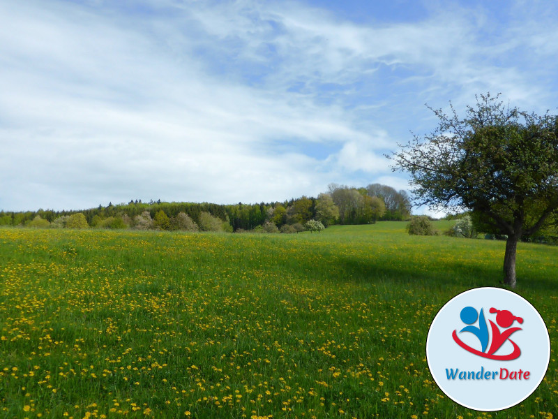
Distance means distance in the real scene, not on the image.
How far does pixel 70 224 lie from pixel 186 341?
3145 inches

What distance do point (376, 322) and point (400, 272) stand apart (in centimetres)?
1069

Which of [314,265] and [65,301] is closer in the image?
[65,301]

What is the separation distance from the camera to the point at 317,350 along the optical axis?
8.47m

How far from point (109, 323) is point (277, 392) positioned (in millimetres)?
5785

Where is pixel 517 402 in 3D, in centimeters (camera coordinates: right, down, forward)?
(394, 318, 594)

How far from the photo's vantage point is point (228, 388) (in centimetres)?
623

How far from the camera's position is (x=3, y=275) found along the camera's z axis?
13742 mm

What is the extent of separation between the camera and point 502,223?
1847 cm

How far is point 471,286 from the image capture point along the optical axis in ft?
58.8

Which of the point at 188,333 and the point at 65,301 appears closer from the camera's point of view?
the point at 188,333

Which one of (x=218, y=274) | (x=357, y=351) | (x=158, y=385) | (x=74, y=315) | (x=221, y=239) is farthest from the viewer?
(x=221, y=239)

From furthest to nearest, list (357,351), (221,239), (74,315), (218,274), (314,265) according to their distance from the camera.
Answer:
(221,239)
(314,265)
(218,274)
(74,315)
(357,351)

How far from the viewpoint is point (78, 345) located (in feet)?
26.5

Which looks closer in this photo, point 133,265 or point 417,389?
point 417,389

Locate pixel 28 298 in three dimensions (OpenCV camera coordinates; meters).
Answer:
(-7.84, 2.78, 11.27)

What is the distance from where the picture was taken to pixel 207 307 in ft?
38.3

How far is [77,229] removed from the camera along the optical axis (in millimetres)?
29109

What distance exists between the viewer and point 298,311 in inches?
458

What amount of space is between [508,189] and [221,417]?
704 inches

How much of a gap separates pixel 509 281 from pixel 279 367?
1634 centimetres

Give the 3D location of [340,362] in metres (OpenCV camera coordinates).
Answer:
(1.36, 3.38, 7.95)

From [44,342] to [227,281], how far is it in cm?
768
